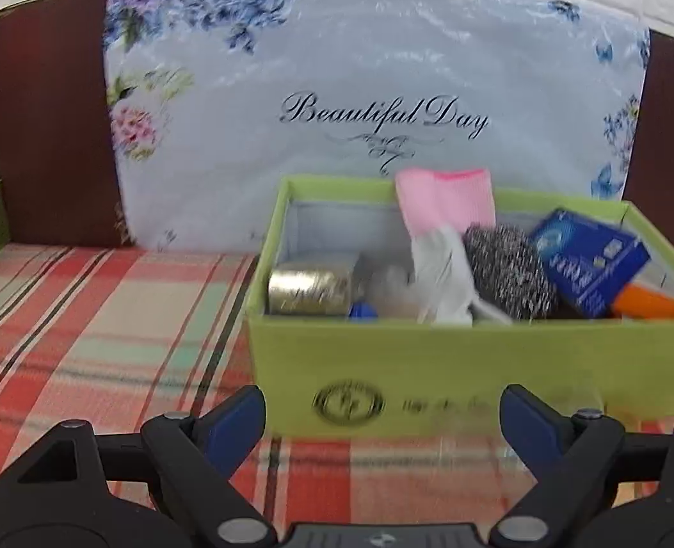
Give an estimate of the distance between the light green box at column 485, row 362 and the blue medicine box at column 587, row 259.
10.8 cm
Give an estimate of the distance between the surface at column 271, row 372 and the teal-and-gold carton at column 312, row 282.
4.7 cm
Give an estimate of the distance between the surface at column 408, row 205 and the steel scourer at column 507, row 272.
8.4 cm
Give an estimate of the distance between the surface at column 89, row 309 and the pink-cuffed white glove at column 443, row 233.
27.9 cm
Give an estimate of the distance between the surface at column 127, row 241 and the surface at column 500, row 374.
37.3 cm
